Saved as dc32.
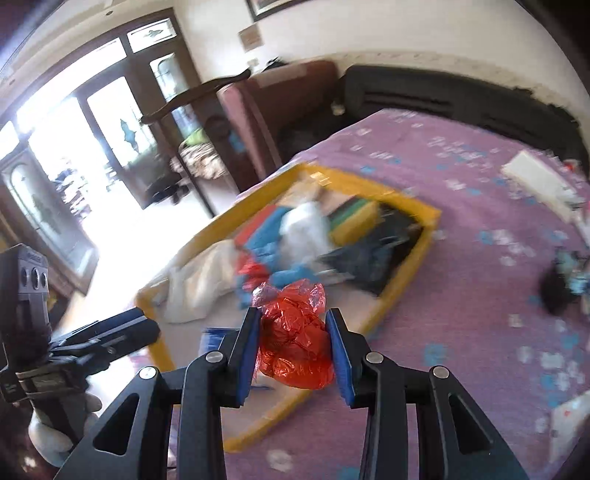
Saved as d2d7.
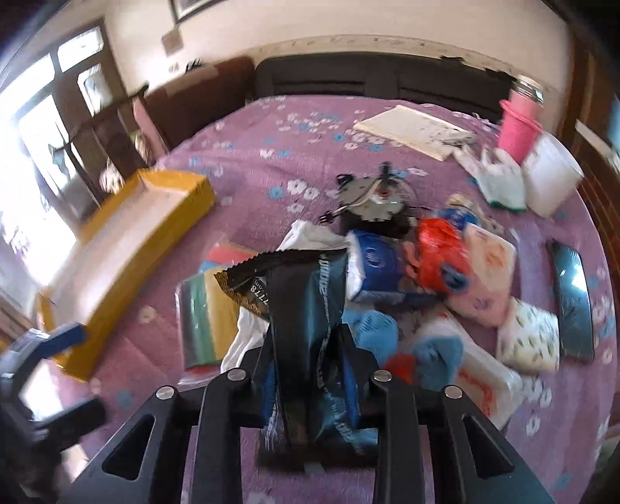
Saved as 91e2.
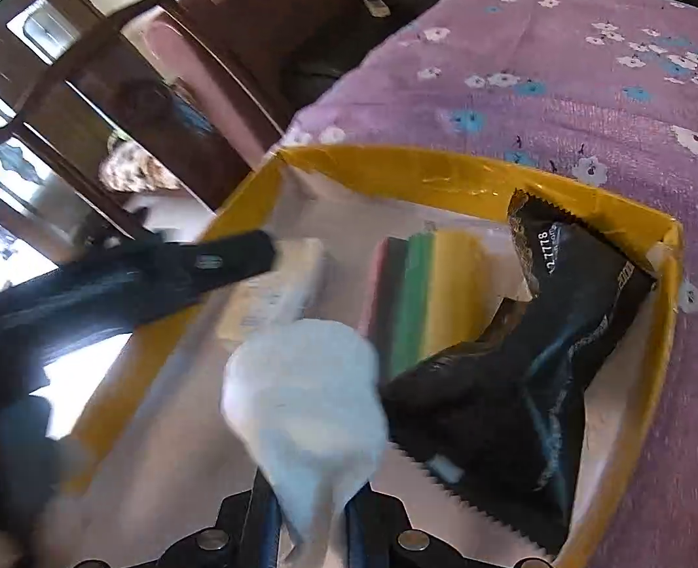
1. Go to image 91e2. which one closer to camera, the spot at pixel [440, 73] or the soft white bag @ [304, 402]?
The soft white bag @ [304, 402]
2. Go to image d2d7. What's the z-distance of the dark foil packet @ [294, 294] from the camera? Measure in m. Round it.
0.10 m
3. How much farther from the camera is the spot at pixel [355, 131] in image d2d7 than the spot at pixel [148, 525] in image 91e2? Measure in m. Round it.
0.22 m
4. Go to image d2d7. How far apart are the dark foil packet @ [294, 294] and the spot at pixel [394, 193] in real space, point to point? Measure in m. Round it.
0.14 m
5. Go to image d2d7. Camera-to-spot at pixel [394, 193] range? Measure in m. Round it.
0.19 m
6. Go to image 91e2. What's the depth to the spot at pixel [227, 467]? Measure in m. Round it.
0.17 m
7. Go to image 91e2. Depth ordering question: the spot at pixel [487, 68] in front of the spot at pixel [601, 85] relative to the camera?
No
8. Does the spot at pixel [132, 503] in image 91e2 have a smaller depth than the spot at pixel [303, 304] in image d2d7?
No
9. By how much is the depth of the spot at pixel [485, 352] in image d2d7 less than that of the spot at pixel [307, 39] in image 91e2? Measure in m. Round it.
1.10 m
